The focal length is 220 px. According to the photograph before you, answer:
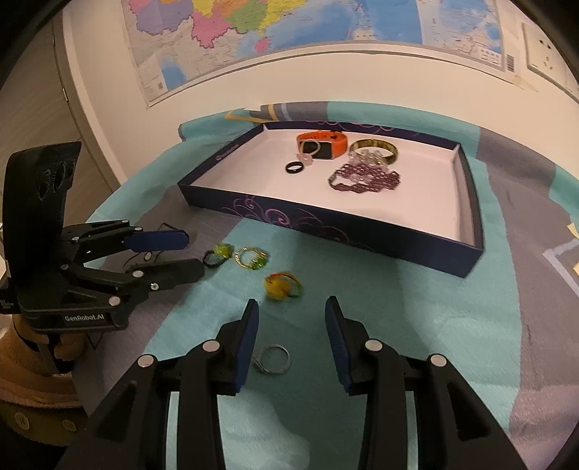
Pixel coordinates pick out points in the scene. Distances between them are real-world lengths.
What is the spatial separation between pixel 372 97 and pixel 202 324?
38.5 cm

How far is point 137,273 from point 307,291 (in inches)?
4.42

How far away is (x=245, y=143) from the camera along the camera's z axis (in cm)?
30.5

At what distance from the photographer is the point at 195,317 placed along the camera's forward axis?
0.146 meters

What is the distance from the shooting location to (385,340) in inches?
4.42

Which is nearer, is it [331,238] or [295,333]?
[295,333]

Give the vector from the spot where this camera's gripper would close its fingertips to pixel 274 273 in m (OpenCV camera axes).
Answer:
(-0.013, -0.020, 0.031)

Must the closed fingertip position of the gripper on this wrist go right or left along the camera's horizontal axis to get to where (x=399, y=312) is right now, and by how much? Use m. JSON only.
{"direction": "right", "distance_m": 0.066}

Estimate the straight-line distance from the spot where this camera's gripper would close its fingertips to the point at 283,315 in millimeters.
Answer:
11

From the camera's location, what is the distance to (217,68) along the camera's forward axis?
1.138ft

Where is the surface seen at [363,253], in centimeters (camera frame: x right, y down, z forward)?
(5.3, 0.2, 15.6)

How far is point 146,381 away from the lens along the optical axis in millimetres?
52

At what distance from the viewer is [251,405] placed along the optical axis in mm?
101

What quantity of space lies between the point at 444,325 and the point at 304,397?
94 mm

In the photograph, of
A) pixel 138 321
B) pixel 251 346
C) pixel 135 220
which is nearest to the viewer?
pixel 251 346

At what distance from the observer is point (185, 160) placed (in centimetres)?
36.6

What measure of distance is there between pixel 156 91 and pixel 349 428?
2.735ft

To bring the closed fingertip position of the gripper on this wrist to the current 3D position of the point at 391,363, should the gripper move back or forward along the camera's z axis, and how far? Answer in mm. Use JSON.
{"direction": "back", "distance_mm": 65}

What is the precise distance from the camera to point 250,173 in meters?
0.266

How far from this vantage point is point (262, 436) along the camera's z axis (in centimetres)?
8.7

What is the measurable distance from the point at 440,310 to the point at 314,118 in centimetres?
35.7

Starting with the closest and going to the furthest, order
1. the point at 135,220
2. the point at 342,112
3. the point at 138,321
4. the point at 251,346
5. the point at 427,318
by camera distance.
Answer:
the point at 251,346, the point at 427,318, the point at 138,321, the point at 135,220, the point at 342,112

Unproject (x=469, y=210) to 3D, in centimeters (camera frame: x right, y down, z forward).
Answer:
(15.2, -3.4, 14.2)

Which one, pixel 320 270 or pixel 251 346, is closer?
pixel 251 346

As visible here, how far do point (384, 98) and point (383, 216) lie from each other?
0.803ft

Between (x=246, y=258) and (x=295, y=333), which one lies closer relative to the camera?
(x=295, y=333)

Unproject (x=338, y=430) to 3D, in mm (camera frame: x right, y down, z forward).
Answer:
(24, 93, 85)
